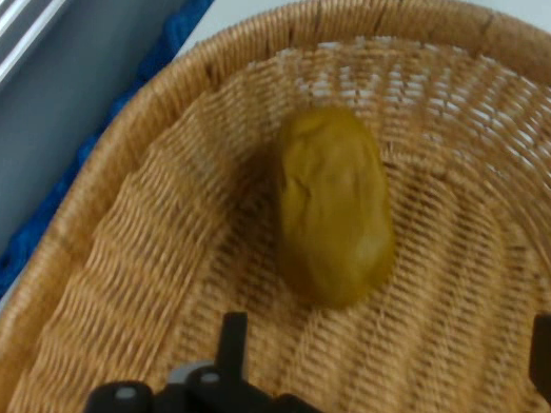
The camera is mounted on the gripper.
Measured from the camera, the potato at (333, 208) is 26.2 cm away.
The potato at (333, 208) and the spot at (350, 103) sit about 8.6 cm from each other.
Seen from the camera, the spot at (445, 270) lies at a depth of 31.1 cm.
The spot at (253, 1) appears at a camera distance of 39.3 cm.
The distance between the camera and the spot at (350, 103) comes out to 32.7 cm.
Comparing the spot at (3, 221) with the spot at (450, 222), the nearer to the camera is the spot at (450, 222).
